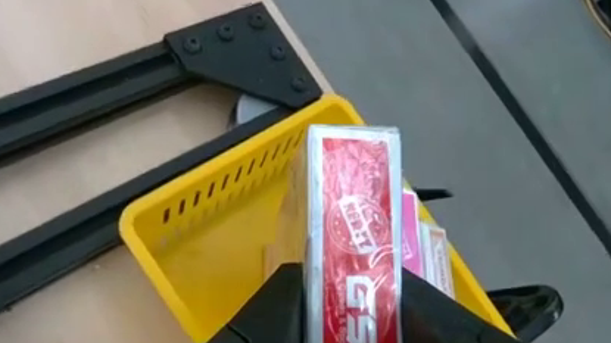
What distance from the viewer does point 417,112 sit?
155.4 centimetres

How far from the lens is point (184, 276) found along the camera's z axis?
215 mm

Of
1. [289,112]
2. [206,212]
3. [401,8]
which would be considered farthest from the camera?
[401,8]

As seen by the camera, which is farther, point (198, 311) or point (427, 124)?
point (427, 124)

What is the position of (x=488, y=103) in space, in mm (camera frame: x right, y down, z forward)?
(643, -236, 1703)

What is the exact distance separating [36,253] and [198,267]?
0.067m

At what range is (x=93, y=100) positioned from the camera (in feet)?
0.710

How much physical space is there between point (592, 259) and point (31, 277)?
1797 mm

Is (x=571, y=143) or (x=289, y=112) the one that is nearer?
(x=289, y=112)

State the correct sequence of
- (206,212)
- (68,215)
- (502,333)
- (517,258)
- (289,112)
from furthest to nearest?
1. (517,258)
2. (289,112)
3. (206,212)
4. (68,215)
5. (502,333)

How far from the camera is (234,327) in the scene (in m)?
0.072

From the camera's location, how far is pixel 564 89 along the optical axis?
187.3 centimetres

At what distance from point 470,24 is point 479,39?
65 mm

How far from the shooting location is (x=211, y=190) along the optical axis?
201mm

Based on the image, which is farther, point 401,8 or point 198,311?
point 401,8

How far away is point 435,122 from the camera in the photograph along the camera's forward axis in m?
1.563

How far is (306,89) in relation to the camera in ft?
0.823

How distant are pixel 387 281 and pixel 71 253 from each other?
0.505 feet

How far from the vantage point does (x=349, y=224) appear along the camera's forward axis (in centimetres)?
8.8

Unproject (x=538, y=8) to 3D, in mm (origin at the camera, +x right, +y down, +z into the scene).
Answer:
(967, -677, 2029)

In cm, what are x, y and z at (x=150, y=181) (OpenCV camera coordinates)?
(-6.9, 0.5, 21.2)

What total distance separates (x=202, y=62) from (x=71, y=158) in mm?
76

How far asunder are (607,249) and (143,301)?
1820 mm
